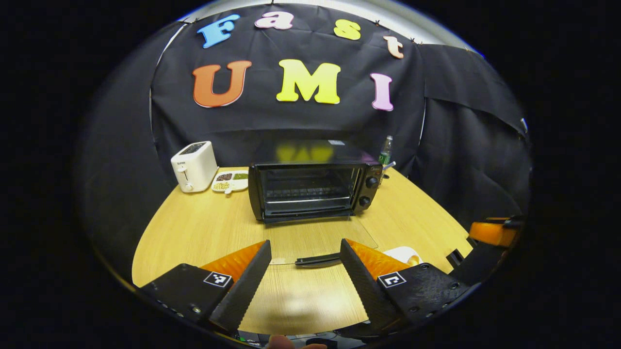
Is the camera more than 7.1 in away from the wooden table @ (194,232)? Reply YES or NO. YES
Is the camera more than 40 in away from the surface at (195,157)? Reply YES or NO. NO
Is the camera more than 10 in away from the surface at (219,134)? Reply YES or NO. YES
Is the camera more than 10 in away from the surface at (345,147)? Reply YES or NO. YES
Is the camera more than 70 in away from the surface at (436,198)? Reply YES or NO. NO
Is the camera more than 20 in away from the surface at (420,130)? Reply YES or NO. YES
